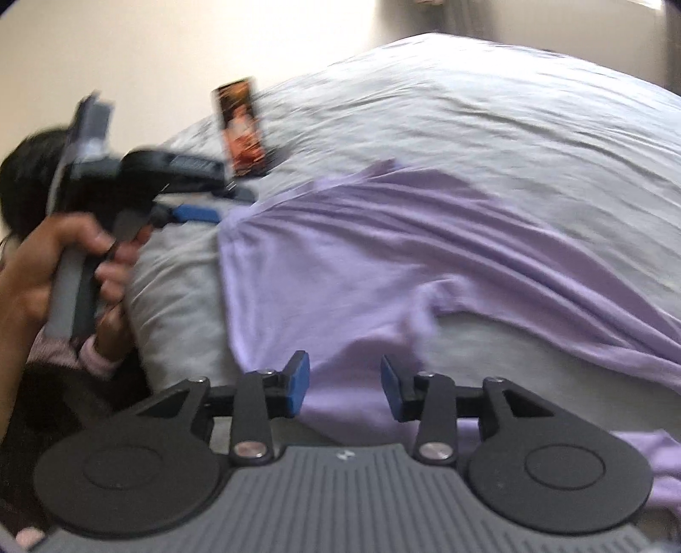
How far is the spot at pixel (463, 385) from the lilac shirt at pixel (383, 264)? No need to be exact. 12cm
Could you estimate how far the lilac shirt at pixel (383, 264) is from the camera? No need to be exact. 26cm
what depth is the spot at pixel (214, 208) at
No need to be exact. 30cm
